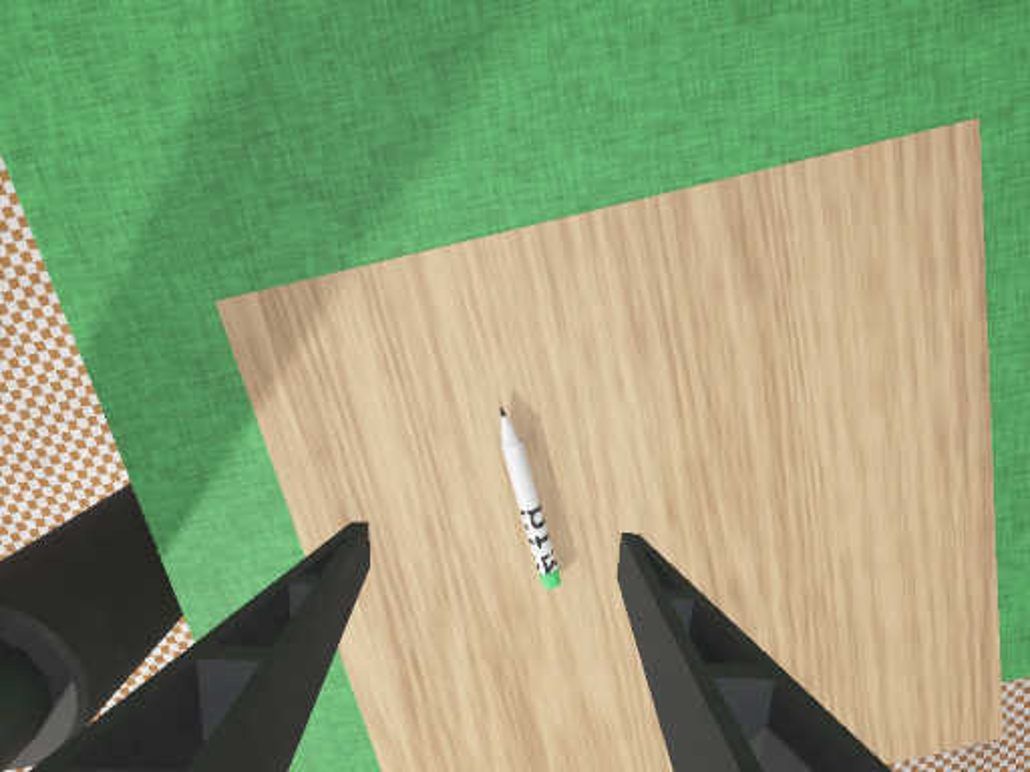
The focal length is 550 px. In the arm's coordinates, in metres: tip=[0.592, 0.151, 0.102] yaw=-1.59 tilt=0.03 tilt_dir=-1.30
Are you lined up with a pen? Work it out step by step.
Pen: at (530, 503)
Spot straight below the gripper: (494, 428)
Gap right in the picture ≈ 0.018 m
Gap up in the picture ≈ -0.032 m
Picture right, in the arm's axes = (cos(yaw), sin(yaw)) = (cos(-1.59), sin(-1.59)) = (-0.019, -1.000)
Picture up, in the arm's axes = (-sin(yaw), cos(yaw)) = (1.000, -0.019)
Move = gap right × picture right + gap up × picture up = 0.018 × (-0.019, -1.000) + (-0.032) × (1.000, -0.019) = (-0.032, -0.017) m
New position = tip + move = (0.592, 0.151) + (-0.032, -0.017) = (0.560, 0.134) m
Length of the move = √((-0.032)² + (-0.017)²) = 0.036 m
Lined up (within 0.02 m)? 0.036 ≥ 0.02, so no
